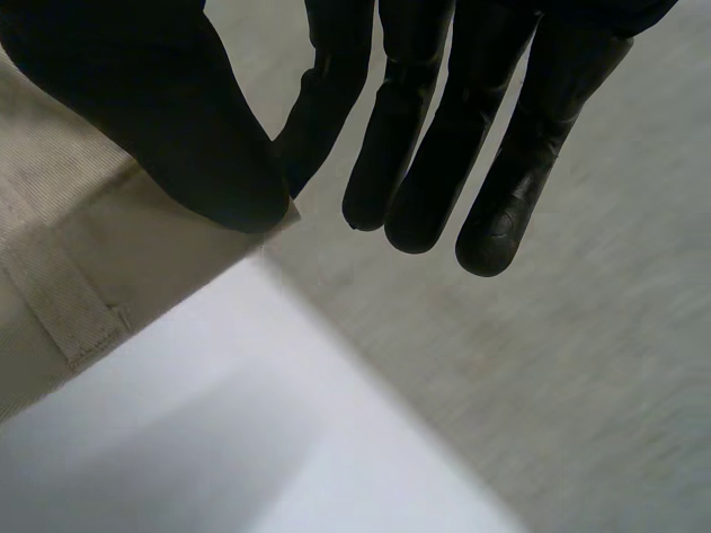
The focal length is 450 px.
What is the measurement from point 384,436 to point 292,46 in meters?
0.541

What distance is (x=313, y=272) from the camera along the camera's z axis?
2.069ft

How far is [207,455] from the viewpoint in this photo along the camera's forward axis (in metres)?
0.386

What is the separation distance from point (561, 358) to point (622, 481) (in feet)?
0.552

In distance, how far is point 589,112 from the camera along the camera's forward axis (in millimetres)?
520

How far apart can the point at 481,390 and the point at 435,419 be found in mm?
76

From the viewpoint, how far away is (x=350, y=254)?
2.014ft

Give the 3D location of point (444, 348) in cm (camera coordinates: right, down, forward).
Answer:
(11.8, 10.9, 59.2)

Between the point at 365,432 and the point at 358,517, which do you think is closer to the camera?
the point at 358,517

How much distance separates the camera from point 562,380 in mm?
557

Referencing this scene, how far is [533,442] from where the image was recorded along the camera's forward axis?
0.574 meters

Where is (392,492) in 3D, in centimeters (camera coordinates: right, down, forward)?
(4.2, 25.4, 49.8)

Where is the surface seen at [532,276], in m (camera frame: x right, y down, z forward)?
(0.220, 0.013, 0.555)

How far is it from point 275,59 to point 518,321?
1.586 feet

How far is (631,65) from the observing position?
0.505 metres

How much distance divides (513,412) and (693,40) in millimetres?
479

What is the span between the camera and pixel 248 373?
482 millimetres

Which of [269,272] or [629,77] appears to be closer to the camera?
[629,77]

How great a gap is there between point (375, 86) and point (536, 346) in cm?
39.4

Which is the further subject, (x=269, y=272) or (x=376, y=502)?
(x=269, y=272)

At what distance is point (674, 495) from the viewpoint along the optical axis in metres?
0.536
